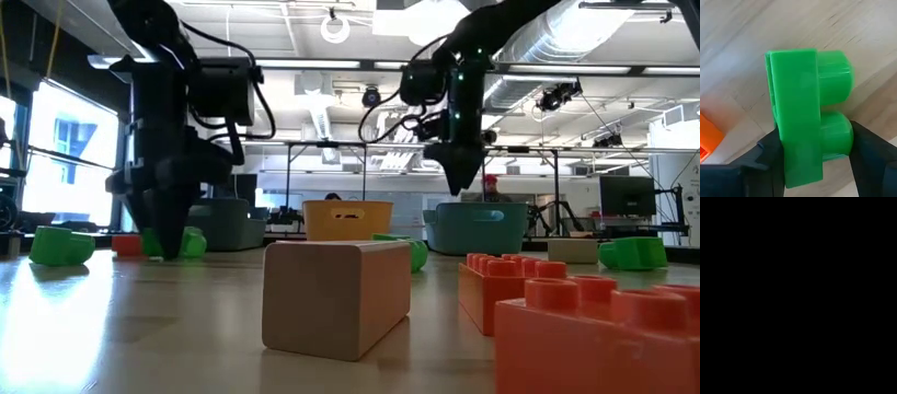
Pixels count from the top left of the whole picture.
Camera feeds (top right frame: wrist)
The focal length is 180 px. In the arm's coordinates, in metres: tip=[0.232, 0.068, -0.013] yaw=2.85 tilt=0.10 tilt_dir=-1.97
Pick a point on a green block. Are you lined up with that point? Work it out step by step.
Green block: pixel (803, 115)
Spot straight below the gripper: (818, 131)
Gap right in the picture ≈ -0.010 m
Gap up in the picture ≈ 0.019 m
Picture right, in the arm's axes = (cos(yaw), sin(yaw)) = (cos(2.85), sin(2.85)) = (-0.958, 0.287)
Picture up, in the arm's axes = (-sin(yaw), cos(yaw)) = (-0.287, -0.958)
Move = gap right × picture right + gap up × picture up = -0.010 × (-0.958, 0.287) + 0.019 × (-0.287, -0.958) = (0.004, -0.021) m
New position = tip + move = (0.232, 0.068) + (0.004, -0.021) = (0.236, 0.047) m
Distance to move = √(0.004² + (-0.021)²) = 0.021 m
Lined up (within 0.02 m)? 0.021 ≥ 0.02, so no
